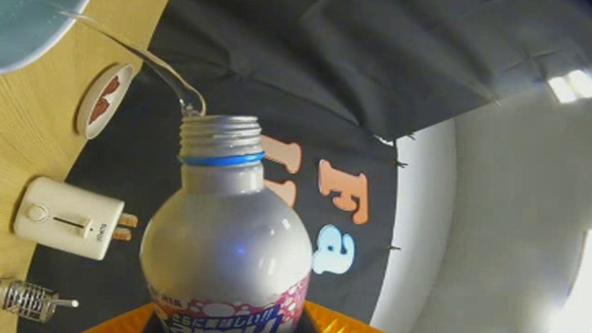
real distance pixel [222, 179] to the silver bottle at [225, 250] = 26 mm
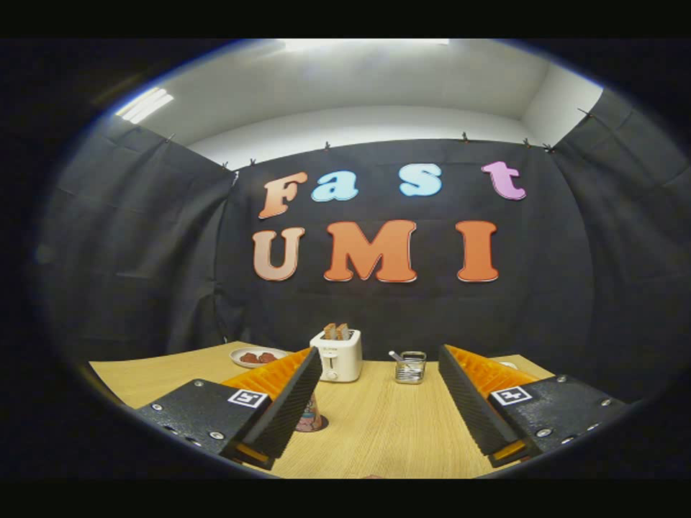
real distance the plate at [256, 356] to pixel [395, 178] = 1022 mm
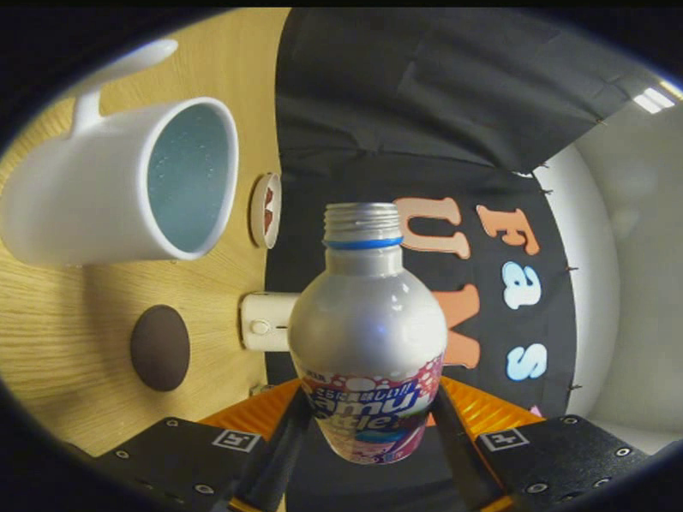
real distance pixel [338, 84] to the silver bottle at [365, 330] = 887 mm
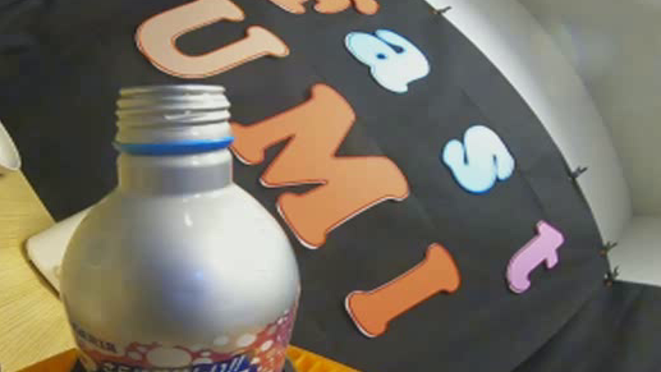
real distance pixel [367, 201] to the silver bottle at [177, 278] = 827 mm
